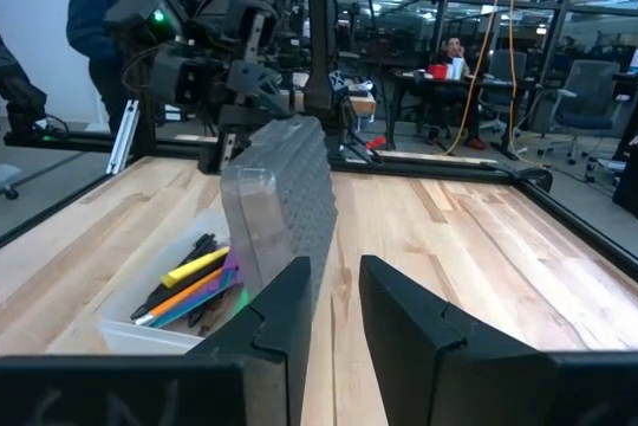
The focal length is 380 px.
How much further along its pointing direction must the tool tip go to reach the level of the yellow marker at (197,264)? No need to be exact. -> 0.23 meters.
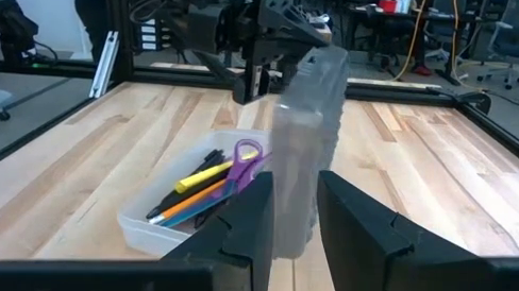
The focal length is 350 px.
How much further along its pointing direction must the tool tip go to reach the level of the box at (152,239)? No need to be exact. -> 0.15 meters.
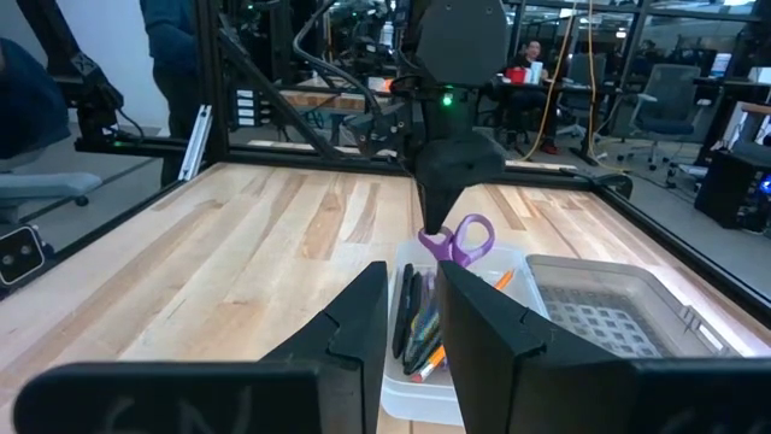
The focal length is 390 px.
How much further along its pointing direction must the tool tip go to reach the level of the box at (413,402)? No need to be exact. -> 0.10 meters.
